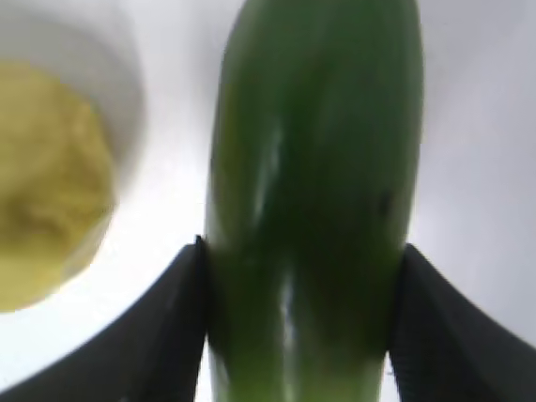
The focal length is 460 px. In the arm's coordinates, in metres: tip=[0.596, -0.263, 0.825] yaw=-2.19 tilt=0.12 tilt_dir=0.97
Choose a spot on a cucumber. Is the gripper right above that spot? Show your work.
Cucumber: pixel (314, 179)
Going straight down, the gripper lands at: (298, 268)
Error right in the image ≈ 0.005 m
Error up in the image ≈ 0.034 m
Image right, in the arm's axes = (cos(yaw), sin(yaw)) = (cos(-2.19), sin(-2.19)) = (-0.580, -0.814)
Image up, in the arm's axes = (-sin(yaw), cos(yaw)) = (0.814, -0.580)
Move = error right · image right + error up · image up = 0.005 · (-0.580, -0.814) + 0.034 · (0.814, -0.580) = (0.025, -0.024) m
Goal = tip + move = (0.596, -0.263) + (0.025, -0.024) = (0.621, -0.287) m
Distance to move = √(0.025² + (-0.024)²) = 0.035 m
Lined up (within 0.02 m)? 0.035 ≥ 0.02, so no
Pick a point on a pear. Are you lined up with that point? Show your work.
Pear: pixel (47, 199)
Going straight down, the gripper lands at: (298, 268)
Error right in the image ≈ -0.054 m
Error up in the image ≈ 0.024 m
Image right, in the arm's axes = (cos(yaw), sin(yaw)) = (cos(-2.19), sin(-2.19)) = (-0.580, -0.814)
Image up, in the arm's axes = (-sin(yaw), cos(yaw)) = (0.814, -0.580)
Move = error right · image right + error up · image up = -0.054 · (-0.580, -0.814) + 0.024 · (0.814, -0.580) = (0.051, 0.030) m
Goal = tip + move = (0.596, -0.263) + (0.051, 0.030) = (0.647, -0.233) m
Distance to move = √(0.051² + 0.030²) = 0.059 m
Lined up (within 0.02 m)? 0.059 ≥ 0.02, so no
